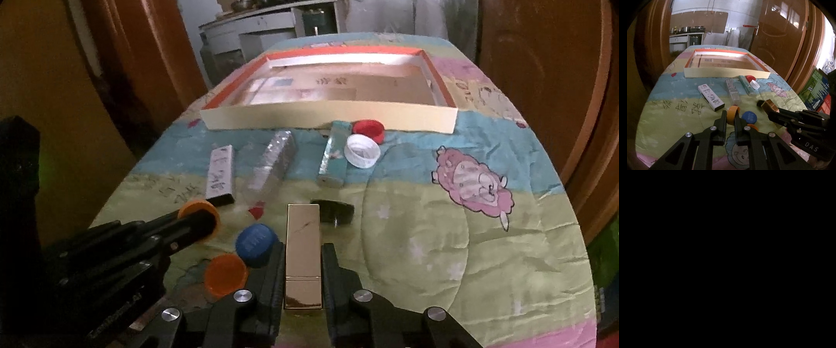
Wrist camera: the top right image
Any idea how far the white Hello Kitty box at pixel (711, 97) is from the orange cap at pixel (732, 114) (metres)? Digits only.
0.074
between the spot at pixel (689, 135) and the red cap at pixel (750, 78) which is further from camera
red cap at pixel (750, 78)
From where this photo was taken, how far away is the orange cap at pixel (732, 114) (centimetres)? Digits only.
10.3
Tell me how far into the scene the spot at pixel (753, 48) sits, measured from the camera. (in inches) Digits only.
45.6
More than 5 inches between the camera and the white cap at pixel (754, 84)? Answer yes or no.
yes
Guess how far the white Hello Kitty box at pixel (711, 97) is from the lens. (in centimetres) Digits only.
16.2
